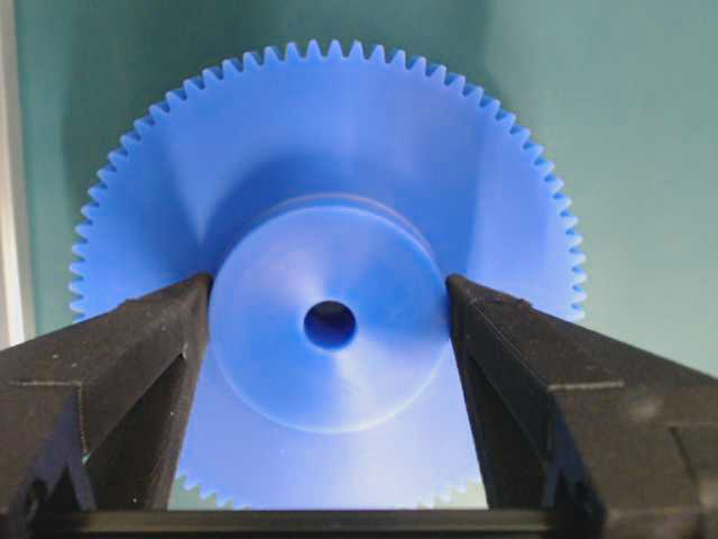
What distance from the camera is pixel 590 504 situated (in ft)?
0.266

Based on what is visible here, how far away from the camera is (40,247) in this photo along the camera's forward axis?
0.635 ft

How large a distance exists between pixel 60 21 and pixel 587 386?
15.5cm

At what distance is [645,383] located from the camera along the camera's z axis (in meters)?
0.098

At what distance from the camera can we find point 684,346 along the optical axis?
0.701ft

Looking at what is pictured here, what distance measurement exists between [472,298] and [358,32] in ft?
0.272

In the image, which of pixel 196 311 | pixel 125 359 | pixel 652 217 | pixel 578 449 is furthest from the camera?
pixel 652 217

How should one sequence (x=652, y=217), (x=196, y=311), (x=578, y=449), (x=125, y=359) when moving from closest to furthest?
1. (x=578, y=449)
2. (x=125, y=359)
3. (x=196, y=311)
4. (x=652, y=217)

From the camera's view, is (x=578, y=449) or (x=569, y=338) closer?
(x=578, y=449)

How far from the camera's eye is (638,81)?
0.195 m

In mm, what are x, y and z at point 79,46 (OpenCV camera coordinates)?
(-68, -56, 182)

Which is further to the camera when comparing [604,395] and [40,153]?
[40,153]

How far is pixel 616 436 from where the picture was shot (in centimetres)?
9.0

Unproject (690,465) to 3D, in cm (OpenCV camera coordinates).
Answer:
(4.2, 2.5, 8.7)

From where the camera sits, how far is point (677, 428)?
0.296 feet

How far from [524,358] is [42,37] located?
0.475 ft

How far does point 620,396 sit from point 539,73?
121 millimetres

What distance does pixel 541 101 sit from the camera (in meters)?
0.194

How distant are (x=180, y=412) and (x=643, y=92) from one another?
5.82 inches

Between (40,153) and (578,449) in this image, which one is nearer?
(578,449)

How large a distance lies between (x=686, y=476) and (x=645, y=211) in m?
0.133

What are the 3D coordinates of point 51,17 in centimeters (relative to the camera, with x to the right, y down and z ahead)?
(-7.4, -6.3, 18.0)

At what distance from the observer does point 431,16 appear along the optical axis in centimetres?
18.7
